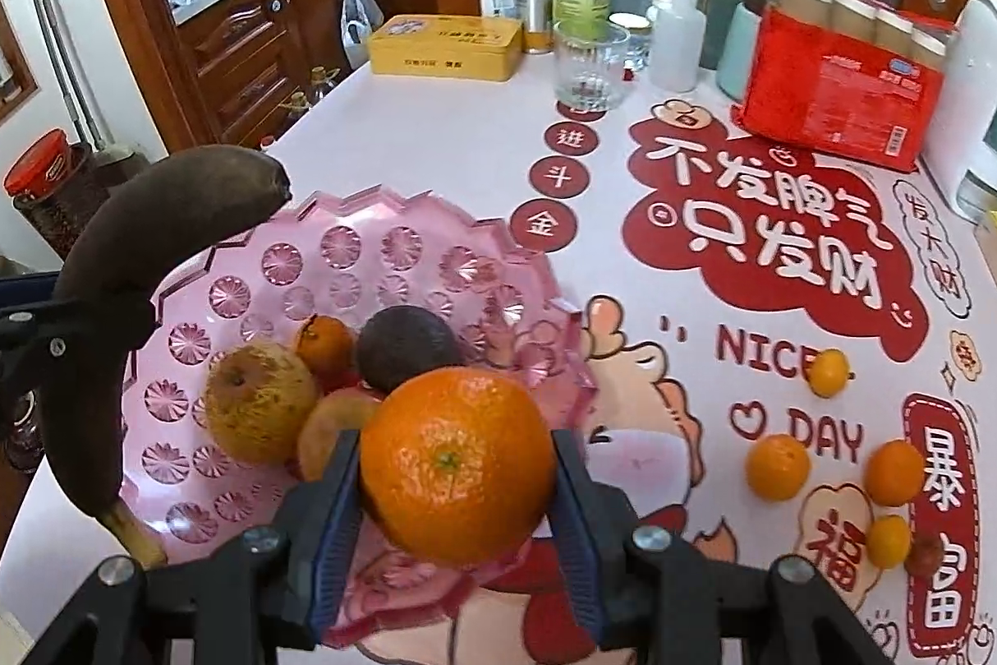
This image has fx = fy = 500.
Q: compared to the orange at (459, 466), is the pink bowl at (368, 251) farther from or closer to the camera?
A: farther
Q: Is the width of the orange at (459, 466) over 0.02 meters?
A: yes
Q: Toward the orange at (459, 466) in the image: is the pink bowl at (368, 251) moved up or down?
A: down
